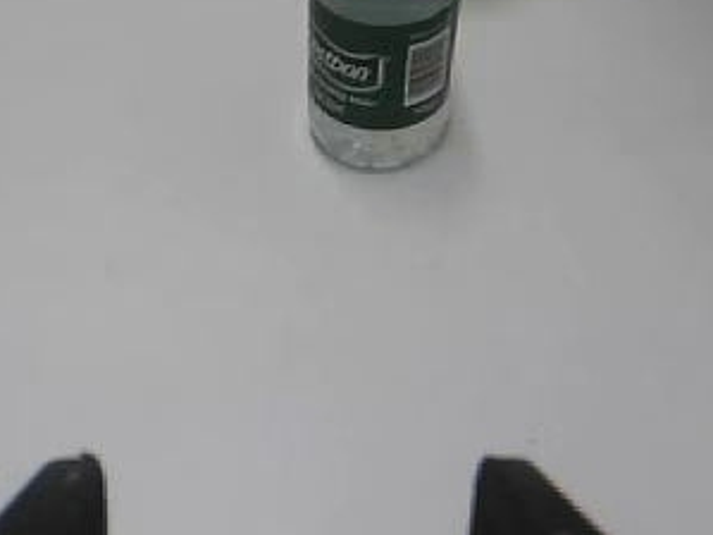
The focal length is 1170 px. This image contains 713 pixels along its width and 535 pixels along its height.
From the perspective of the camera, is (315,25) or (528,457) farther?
(315,25)

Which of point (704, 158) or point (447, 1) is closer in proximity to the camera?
point (447, 1)

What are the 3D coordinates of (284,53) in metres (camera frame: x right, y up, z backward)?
(-0.032, 0.097, -0.529)

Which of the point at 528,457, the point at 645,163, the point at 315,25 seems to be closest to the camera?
the point at 528,457

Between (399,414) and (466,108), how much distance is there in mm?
159

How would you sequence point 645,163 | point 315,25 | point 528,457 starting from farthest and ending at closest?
point 645,163 → point 315,25 → point 528,457

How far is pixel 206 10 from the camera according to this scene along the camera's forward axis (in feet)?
1.796

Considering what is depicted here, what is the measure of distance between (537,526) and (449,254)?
0.355m

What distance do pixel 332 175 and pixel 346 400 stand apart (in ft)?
0.359

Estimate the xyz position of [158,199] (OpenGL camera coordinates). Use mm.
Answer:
(-80, 27, -469)

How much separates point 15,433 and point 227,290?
3.72 inches

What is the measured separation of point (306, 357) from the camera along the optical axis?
422 mm

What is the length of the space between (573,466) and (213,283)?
145mm

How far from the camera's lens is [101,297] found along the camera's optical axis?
1.427 ft

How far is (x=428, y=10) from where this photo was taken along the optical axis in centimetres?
42.3

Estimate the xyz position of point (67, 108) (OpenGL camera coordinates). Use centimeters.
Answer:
(-12.5, 6.9, -50.0)

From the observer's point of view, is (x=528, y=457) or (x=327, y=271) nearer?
(x=528, y=457)

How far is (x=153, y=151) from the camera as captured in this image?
0.485 meters

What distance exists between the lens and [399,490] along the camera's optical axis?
390 mm

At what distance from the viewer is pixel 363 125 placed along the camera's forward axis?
1.508 feet

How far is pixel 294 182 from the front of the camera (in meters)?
0.477

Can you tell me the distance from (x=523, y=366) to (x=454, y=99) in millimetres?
141

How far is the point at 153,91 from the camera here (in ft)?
1.673
